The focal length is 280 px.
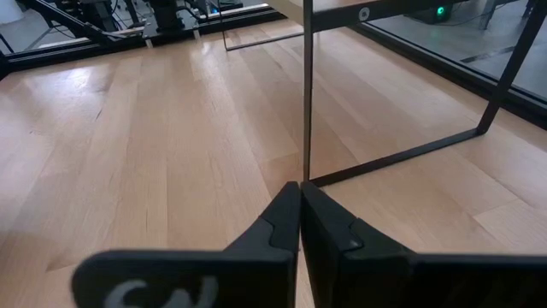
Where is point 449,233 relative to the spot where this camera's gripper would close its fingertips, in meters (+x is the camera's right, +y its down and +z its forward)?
(0.120, 0.040, 0.095)

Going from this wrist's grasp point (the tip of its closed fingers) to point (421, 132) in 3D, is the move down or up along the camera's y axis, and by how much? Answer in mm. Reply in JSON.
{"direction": "up", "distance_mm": 43}

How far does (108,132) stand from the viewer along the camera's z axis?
363 mm

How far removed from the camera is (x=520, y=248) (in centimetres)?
19.0

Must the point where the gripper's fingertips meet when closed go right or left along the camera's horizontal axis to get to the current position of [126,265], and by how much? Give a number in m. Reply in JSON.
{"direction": "left", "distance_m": 0.029}

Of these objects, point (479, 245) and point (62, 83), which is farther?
point (62, 83)

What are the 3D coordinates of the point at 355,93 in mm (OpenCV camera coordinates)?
(109, -82, 372)

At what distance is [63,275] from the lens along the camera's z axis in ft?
0.690

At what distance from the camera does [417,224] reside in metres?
0.212

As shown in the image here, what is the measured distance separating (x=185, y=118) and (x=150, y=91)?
121 millimetres

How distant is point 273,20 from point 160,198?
569 mm

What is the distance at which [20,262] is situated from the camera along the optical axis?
223mm

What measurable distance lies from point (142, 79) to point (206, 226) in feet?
1.189

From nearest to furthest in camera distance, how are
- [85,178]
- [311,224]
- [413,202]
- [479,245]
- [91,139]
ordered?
[311,224] → [479,245] → [413,202] → [85,178] → [91,139]

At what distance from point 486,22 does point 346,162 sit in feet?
8.996

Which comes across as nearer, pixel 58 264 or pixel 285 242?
pixel 285 242

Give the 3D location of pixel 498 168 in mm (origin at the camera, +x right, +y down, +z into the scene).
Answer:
(203, 12, 248)

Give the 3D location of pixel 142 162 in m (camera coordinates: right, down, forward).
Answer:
(-0.147, 0.009, 0.305)

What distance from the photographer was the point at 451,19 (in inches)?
91.62

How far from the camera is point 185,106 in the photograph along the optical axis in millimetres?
395

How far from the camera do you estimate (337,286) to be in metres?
0.062

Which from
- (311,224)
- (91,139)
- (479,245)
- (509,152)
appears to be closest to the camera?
(311,224)

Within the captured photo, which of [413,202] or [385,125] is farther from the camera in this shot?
[385,125]

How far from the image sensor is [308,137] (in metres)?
0.223

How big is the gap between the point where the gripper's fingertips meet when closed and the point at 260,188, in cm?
15.1

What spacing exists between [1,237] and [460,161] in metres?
0.425

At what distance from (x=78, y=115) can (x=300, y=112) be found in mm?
329
